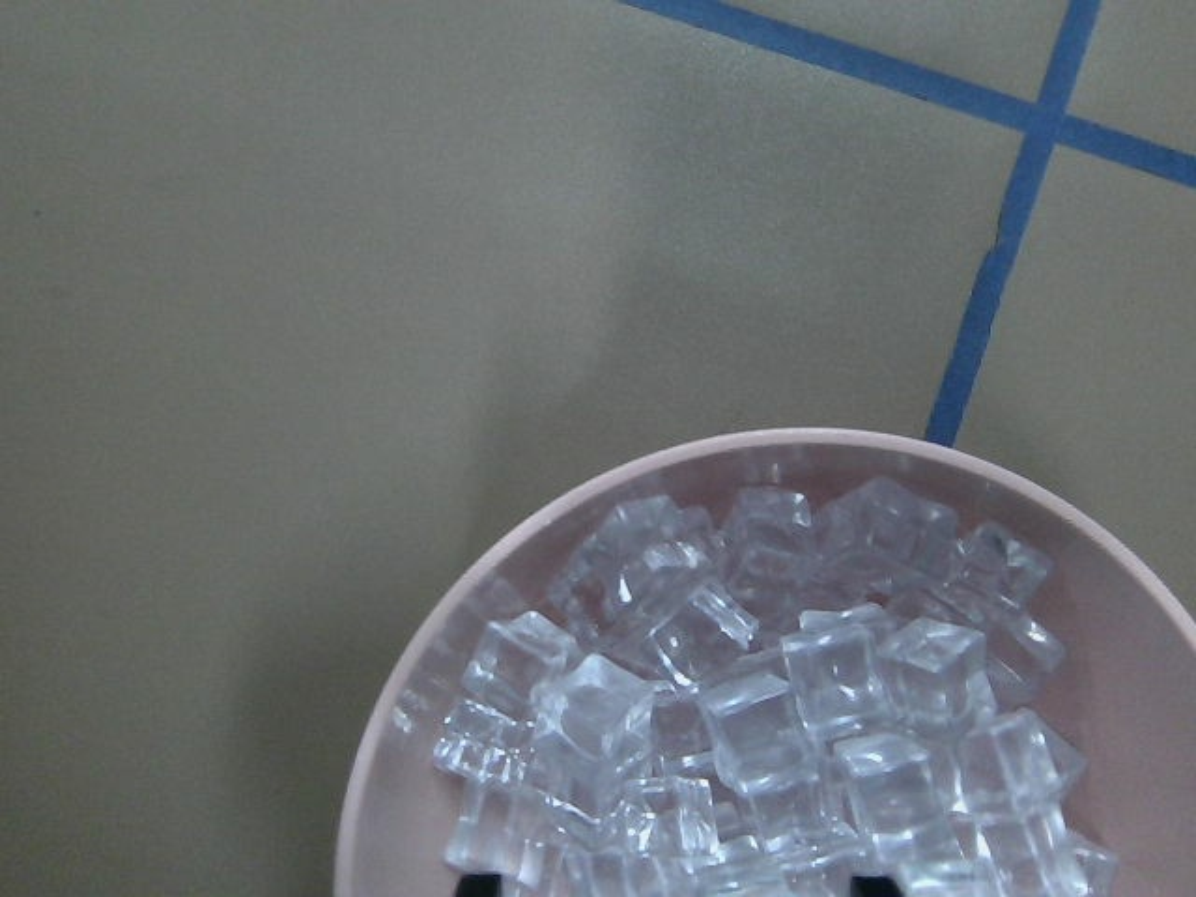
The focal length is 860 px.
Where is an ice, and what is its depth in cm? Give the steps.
Position in the image: (841, 692)
Edges: (824, 633), (852, 733)
Span in pixels = √((852 − 824)² + (733 − 633)²) = 104 px
True span ≈ 2.6 cm
Distance = focal length × true span / span in pixels = 860 × 2.6 / 104 = 21.5 cm
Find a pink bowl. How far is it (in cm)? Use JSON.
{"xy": [1118, 699], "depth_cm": 21.5}
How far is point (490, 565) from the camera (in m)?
0.18
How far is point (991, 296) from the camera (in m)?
0.28
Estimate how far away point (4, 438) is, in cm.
28.5
